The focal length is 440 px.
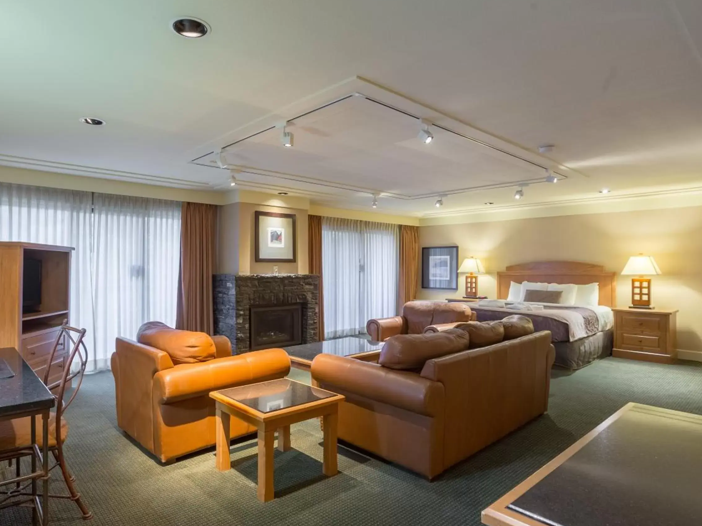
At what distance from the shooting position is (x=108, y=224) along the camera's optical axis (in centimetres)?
541

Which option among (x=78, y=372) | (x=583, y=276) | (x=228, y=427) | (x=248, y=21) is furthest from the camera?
(x=583, y=276)

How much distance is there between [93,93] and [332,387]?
8.34 ft

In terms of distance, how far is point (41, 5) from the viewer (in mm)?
1857

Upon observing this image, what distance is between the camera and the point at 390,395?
2732 millimetres

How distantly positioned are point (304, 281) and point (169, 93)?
434 cm

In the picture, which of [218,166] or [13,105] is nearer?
[13,105]

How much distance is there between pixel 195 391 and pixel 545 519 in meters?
2.38

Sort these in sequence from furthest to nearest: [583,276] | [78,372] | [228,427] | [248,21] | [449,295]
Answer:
[449,295] → [583,276] → [78,372] → [228,427] → [248,21]

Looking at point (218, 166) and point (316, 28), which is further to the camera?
point (218, 166)

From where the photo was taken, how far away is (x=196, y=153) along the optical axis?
4283mm

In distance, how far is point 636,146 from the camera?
418 centimetres

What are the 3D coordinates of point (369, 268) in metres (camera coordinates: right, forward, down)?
(0.35, 8.78, 0.13)

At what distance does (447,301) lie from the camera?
8038 millimetres

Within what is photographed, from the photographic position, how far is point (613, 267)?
715cm

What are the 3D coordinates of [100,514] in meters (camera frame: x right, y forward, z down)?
(-1.34, 2.21, 1.35)

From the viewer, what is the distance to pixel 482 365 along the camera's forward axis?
3.00m

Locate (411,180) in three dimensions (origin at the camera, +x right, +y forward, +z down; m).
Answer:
(0.76, 5.76, -1.04)

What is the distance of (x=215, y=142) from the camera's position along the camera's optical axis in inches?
155

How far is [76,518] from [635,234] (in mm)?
7631

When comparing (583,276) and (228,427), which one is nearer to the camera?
(228,427)

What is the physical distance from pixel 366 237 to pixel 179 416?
20.6 feet

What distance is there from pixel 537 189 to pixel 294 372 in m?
4.16
